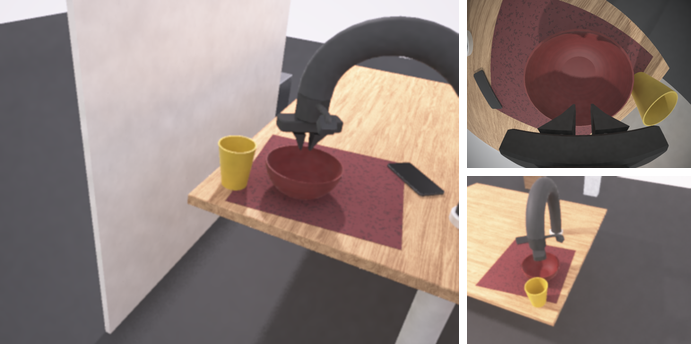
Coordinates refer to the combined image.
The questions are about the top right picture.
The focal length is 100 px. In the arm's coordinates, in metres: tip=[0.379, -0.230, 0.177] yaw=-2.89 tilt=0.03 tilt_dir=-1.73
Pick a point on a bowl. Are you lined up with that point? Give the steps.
Bowl: pixel (578, 74)
Going straight down, the gripper lands at: (581, 72)
Offset right in the picture ≈ -0.007 m
Offset up in the picture ≈ -0.006 m
Picture right, in the arm's axes = (cos(yaw), sin(yaw)) = (cos(-2.89), sin(-2.89)) = (-0.969, -0.249)
Picture up, in the arm's axes = (-sin(yaw), cos(yaw)) = (0.249, -0.969)
Move = offset right · picture right + offset up · picture up = -0.007 · (-0.969, -0.249) + (-0.006) · (0.249, -0.969) = (0.005, 0.008) m
Goal = tip + move = (0.379, -0.230) + (0.005, 0.008) = (0.384, -0.222) m
Length of the move = √(0.005² + 0.008²) = 0.009 m
Lined up (within 0.02 m)? 0.009 < 0.02, so yes
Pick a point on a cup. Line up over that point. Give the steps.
Cup: pixel (649, 95)
Going straight down, the gripper lands at: (581, 72)
Offset right in the picture ≈ 0.120 m
Offset up in the picture ≈ -0.006 m
Picture right, in the arm's axes = (cos(yaw), sin(yaw)) = (cos(-2.89), sin(-2.89)) = (-0.969, -0.249)
Picture up, in the arm's axes = (-sin(yaw), cos(yaw)) = (0.249, -0.969)
Move = offset right · picture right + offset up · picture up = 0.120 · (-0.969, -0.249) + (-0.006) · (0.249, -0.969) = (-0.118, -0.024) m
Goal = tip + move = (0.379, -0.230) + (-0.118, -0.024) = (0.261, -0.254) m
Length of the move = √((-0.118)² + (-0.024)²) = 0.120 m
Lined up before the move (within 0.02 m)? 0.120 ≥ 0.02, so no
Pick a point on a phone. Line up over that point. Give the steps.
Phone: pixel (487, 90)
Going straight down, the gripper lands at: (581, 72)
Offset right in the picture ≈ -0.324 m
Offset up in the picture ≈ -0.038 m
Picture right, in the arm's axes = (cos(yaw), sin(yaw)) = (cos(-2.89), sin(-2.89)) = (-0.969, -0.249)
Picture up, in the arm's axes = (-sin(yaw), cos(yaw)) = (0.249, -0.969)
Move = offset right · picture right + offset up · picture up = -0.324 · (-0.969, -0.249) + (-0.038) · (0.249, -0.969) = (0.304, 0.117) m
Goal = tip + move = (0.379, -0.230) + (0.304, 0.117) = (0.683, -0.113) m
Length of the move = √(0.304² + 0.117²) = 0.326 m
Lined up before the move (within 0.02 m)? 0.326 ≥ 0.02, so no
